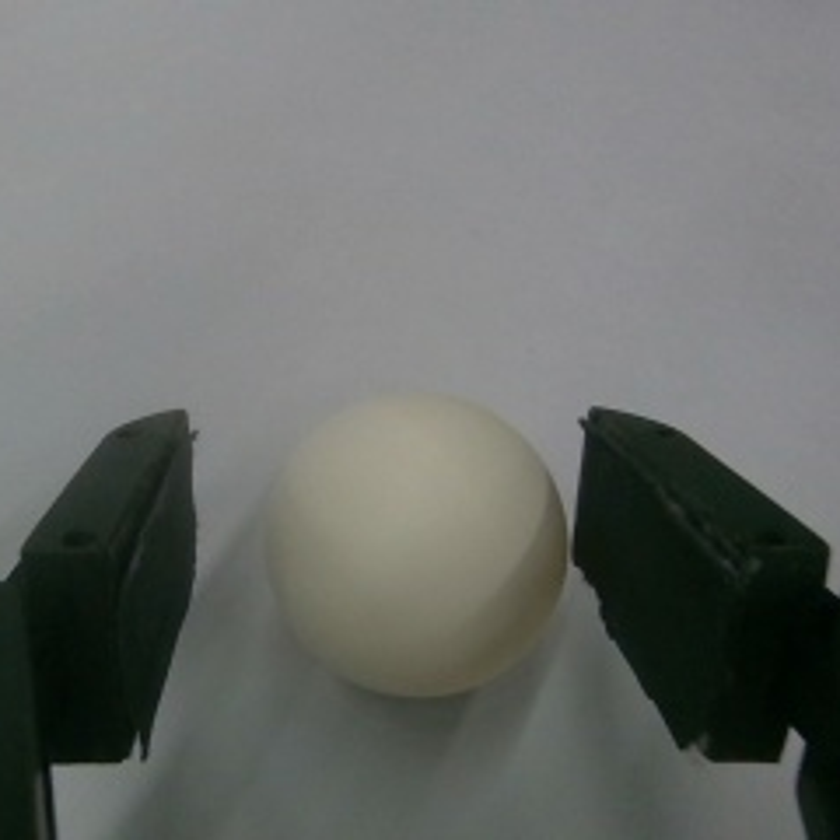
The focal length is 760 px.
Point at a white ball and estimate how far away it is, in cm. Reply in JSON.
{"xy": [418, 540], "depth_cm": 8.7}
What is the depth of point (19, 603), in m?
0.065
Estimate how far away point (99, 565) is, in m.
0.066
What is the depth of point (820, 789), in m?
0.064
